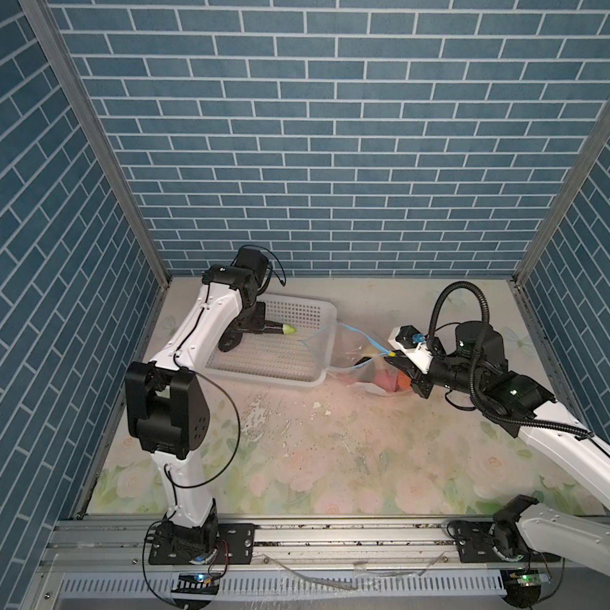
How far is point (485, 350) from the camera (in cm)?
55.7
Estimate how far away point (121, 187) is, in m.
0.983
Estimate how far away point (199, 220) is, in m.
1.097
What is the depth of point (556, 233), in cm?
110.2
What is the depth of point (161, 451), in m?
0.542
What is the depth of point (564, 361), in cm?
106.1
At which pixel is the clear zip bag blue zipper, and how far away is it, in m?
(349, 357), 0.985 m
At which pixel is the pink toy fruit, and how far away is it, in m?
(388, 378), 0.793 m
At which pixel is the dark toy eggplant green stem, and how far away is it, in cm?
(268, 327), 106.0 cm
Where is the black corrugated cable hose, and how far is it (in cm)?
(560, 427), 50.4 cm
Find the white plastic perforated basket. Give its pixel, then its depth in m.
(290, 360), 0.545 m
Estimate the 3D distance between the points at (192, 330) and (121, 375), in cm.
62.6
